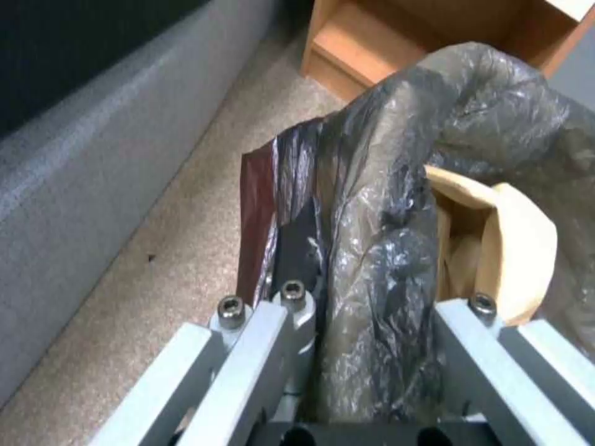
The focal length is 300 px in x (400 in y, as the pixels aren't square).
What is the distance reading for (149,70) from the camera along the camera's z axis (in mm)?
311

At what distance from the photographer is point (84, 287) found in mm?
344

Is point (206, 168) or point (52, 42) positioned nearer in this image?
point (52, 42)

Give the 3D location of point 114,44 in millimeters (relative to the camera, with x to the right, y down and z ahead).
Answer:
(-165, -122, 272)

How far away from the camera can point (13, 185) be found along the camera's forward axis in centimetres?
22.6

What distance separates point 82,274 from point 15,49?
0.192 meters

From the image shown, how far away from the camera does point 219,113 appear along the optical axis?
53.1cm

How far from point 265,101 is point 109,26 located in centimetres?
33.7

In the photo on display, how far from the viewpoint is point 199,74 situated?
1.358 ft

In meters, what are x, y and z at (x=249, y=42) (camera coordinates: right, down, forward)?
(-0.086, -0.251, 0.554)

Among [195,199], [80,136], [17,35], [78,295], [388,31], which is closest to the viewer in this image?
[17,35]

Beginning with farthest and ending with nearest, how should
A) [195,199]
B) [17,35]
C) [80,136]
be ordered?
1. [195,199]
2. [80,136]
3. [17,35]

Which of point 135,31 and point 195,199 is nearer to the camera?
point 135,31

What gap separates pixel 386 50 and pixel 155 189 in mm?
503

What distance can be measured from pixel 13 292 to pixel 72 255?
0.055m

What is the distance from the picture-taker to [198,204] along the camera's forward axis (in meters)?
0.448

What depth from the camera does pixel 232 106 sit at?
54.7cm

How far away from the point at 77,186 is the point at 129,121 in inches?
2.75

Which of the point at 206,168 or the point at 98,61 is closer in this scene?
the point at 98,61

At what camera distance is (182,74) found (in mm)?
373

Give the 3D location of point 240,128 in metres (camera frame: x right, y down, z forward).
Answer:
(-0.098, -0.126, 0.530)

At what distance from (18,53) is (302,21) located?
2.014 feet

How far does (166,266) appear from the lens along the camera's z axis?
15.70 inches
